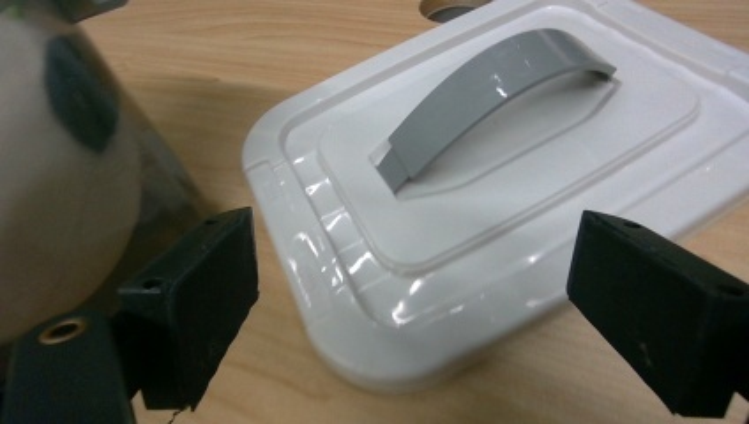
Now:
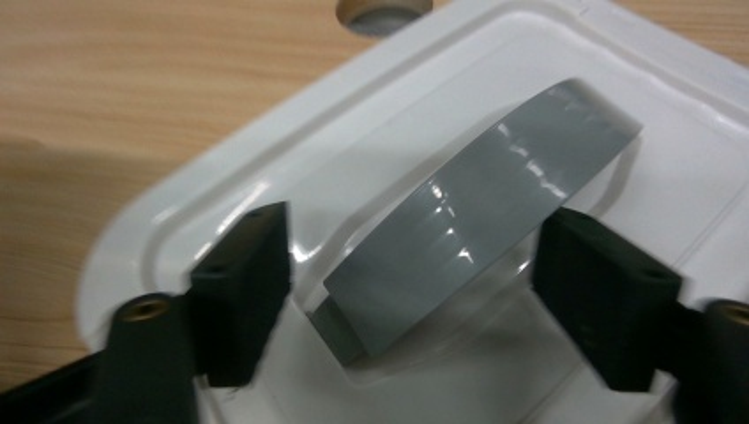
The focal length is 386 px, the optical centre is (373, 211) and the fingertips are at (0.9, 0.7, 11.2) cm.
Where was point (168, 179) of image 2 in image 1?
[298, 94]
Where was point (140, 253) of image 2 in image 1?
[279, 132]
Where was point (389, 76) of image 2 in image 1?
[450, 45]
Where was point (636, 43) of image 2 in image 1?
[640, 26]
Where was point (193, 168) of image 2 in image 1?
[314, 89]
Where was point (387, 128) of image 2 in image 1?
[442, 72]
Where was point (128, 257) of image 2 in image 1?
[272, 133]
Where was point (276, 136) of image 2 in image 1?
[367, 75]
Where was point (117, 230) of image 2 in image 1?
[266, 118]
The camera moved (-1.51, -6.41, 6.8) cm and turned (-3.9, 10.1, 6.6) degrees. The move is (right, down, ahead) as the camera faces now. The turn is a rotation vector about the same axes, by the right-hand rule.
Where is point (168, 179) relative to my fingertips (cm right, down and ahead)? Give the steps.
Same point in image 1: (298, 94)
Lens distortion: small
Corrected for the turn = (298, 94) rotated by (3.9, -10.1, -6.6) degrees = (206, 72)
Shift in y = 72 − 179 = -107 px
Pixels from centre = 72 − 211 = -139 px
Depth = (focal length × move down − pixels from centre × move ahead) / shift = (386 × (-6.41) − (-139) × 6.8) / (-107) = (-2474.26 − (-945.2)) / (-107) = -1529.06 / (-107) = 14.3 cm
Right of the camera = (x − centre x) × depth / focal length = (168 − 373) × 14.3 / 386 = -7.6 cm
Down from the camera = (y − centre y) × depth / focal length = (179 − 211) × 14.3 / 386 = -1.2 cm
Offset = (right, down, depth) − fingertips = (-7.6, -1.2, 14.3) − (0.9, 0.7, 11.2) = (-8.5, -1.9, 3.1) cm
Would closing now pinch that exact spot? no
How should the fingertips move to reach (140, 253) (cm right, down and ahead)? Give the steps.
Same point in image 1: (279, 132)
Lens distortion: small
Corrected for the turn = (279, 132) rotated by (3.9, -10.1, -6.6) degrees = (190, 115)
Shift in y = 115 − 253 = -138 px
Pixels from centre = 115 − 211 = -96 px
Depth = (focal length × move down − pixels from centre × move ahead) / shift = (386 × (-6.41) − (-96) × 6.8) / (-138) = (-2474.26 − (-652.8)) / (-138) = -1821.46 / (-138) = 13.2 cm
Right of the camera = (x − centre x) × depth / focal length = (140 − 373) × 13.2 / 386 = -8.0 cm
Down from the camera = (y − centre y) × depth / focal length = (253 − 211) × 13.2 / 386 = 1.4 cm
Offset = (right, down, depth) − fingertips = (-8.0, 1.4, 13.2) − (0.9, 0.7, 11.2) = (-8.9, 0.7, 2.0) cm
Would closing now pinch that exact spot? no
